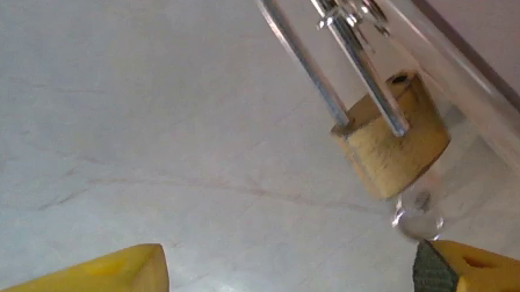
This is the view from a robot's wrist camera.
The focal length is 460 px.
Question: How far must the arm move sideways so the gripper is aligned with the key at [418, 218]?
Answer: Should be 4.1cm right.

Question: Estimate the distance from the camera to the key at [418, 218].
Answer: Around 14.6cm.

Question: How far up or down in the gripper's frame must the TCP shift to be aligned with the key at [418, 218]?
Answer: Shift 2.7cm down.

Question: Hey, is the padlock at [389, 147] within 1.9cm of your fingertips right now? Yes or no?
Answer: no

